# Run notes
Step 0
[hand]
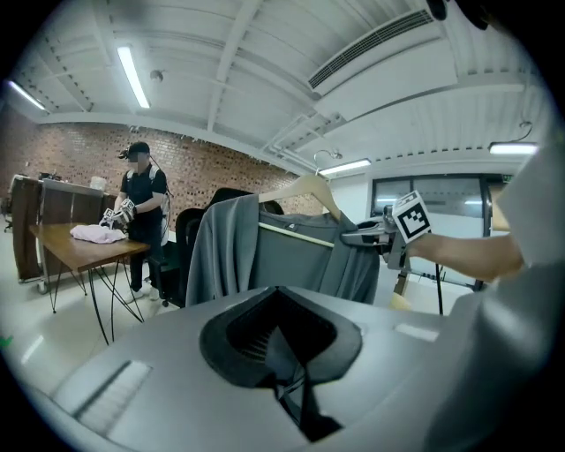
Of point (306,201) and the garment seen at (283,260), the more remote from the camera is point (306,201).
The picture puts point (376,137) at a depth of 6 feet.
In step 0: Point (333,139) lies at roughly 7 feet from the camera.
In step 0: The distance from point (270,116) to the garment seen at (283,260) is 9 feet.
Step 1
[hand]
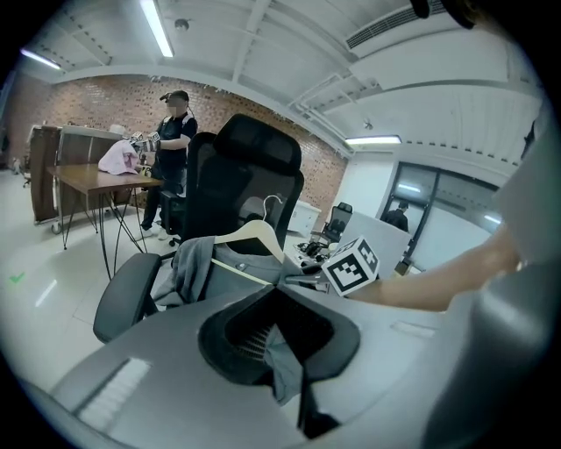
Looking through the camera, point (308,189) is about 11 feet away.
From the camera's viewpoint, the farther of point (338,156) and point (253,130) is point (338,156).
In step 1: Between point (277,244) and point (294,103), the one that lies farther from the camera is point (294,103).
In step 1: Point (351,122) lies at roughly 7 feet from the camera.
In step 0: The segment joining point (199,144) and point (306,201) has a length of 9 feet.
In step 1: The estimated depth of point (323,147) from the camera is 10 feet.
